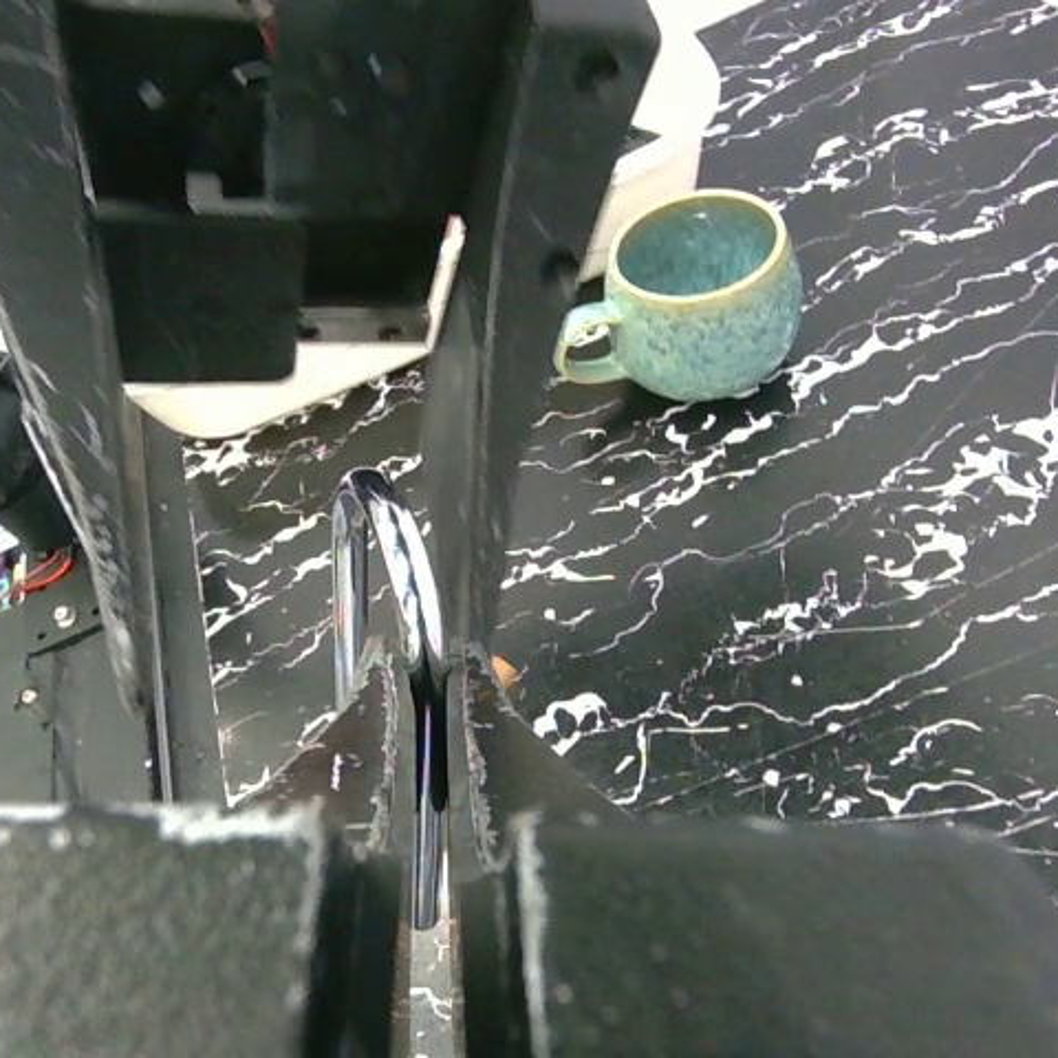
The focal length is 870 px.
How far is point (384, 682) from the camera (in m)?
0.12
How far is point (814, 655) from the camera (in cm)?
40.6
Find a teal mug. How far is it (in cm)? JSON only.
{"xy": [702, 309], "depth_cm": 44.1}
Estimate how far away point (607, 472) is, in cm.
50.3
